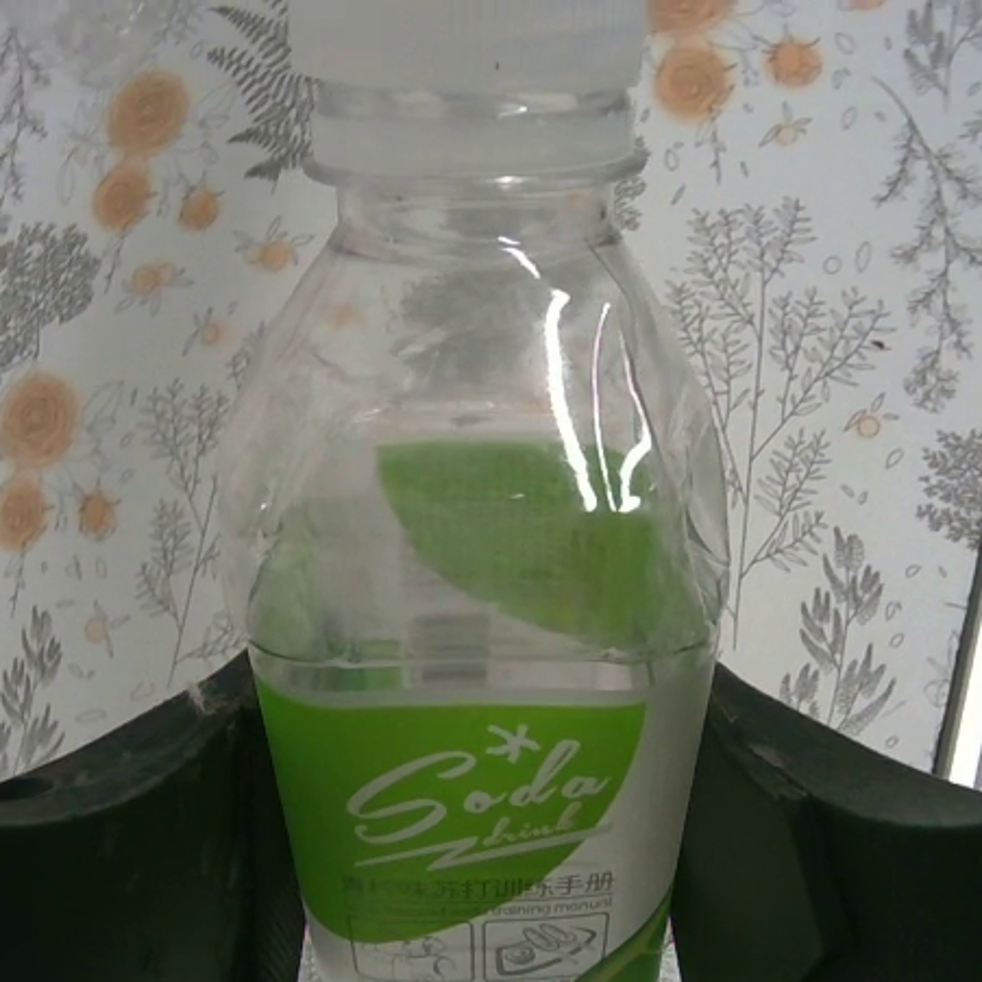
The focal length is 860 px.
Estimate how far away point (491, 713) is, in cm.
8.5
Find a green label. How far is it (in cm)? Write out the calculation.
Location: (414, 806)
Edges: (287, 813), (606, 827)
Size in pixels = sqrt((606 - 287)**2 + (827 - 813)**2) = 319 px
True size ~ 3.7 cm
Distance = focal length * true size / size in pixels = 860 * 3.7 / 319 = 10.0 cm
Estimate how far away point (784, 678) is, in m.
0.300
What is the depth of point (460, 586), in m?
0.084
